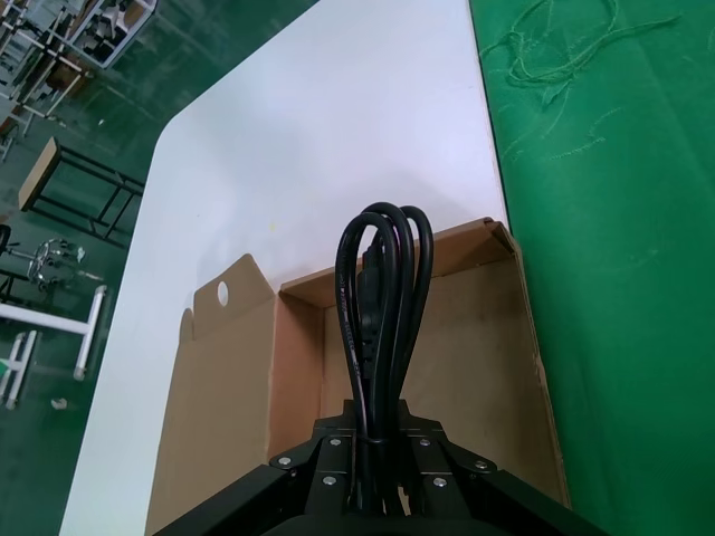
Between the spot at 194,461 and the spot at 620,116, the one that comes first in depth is the spot at 620,116.
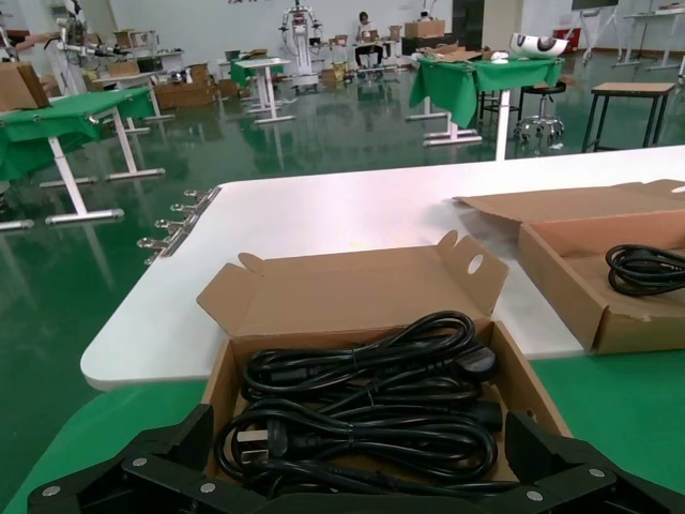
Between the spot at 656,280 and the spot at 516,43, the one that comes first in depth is the spot at 656,280.
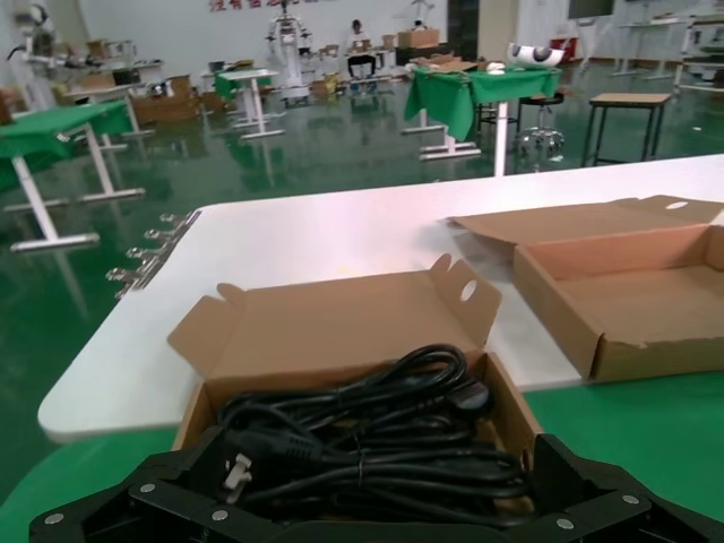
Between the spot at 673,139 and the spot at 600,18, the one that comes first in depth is the spot at 673,139.
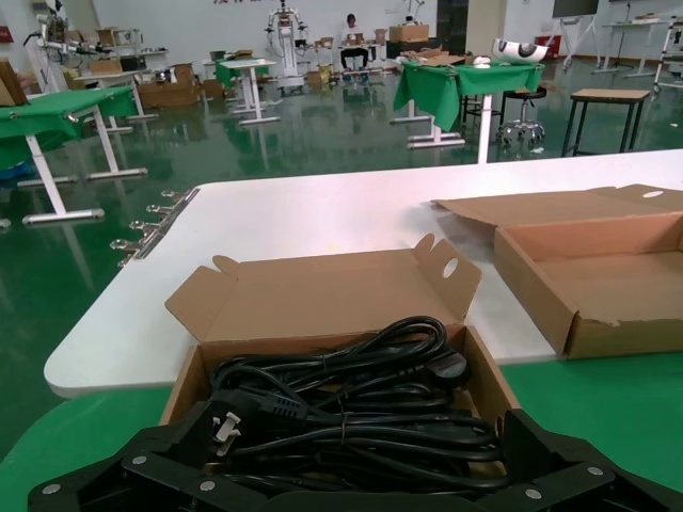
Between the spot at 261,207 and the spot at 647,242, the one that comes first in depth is the spot at 647,242.
